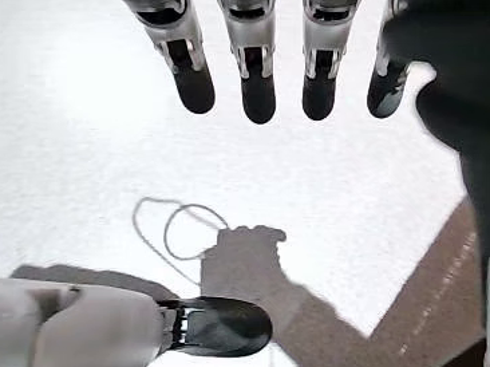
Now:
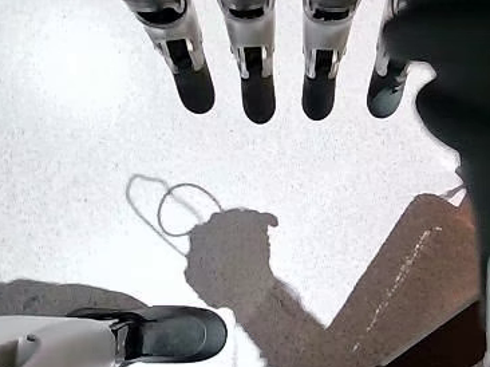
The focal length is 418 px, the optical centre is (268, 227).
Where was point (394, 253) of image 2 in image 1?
[442, 253]
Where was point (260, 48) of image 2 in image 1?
on the gripper
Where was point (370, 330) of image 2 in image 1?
[417, 333]
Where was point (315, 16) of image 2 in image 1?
on the gripper
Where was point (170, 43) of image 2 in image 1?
on the gripper
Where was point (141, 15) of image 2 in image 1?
on the gripper
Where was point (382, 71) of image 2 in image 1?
on the gripper
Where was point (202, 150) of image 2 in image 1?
[248, 144]
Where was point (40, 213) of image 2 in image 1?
[90, 202]
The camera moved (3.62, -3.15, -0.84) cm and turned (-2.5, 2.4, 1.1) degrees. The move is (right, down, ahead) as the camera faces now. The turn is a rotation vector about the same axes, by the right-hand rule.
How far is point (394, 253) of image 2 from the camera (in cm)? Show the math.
Match in image 1: (442, 253)
Lens distortion: small
Without the rotation = (442, 253) rotated by (2.5, -2.4, -1.1) degrees = (422, 231)
Parallax in x = 422 - 394 = 28 px
Pixels from centre = 422 - 268 = 154 px
Depth = (focal length × move right - pixels from centre × move ahead) / parallax = (418 × 3.62 - 154 × (-0.84)) / 28 = (1513.16 - (-129.36)) / 28 = 1642.52 / 28 = 58.7 cm
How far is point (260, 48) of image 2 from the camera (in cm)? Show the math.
Match in image 1: it moves with the camera, so can't triangulate
Depth ≈ 15.9 cm
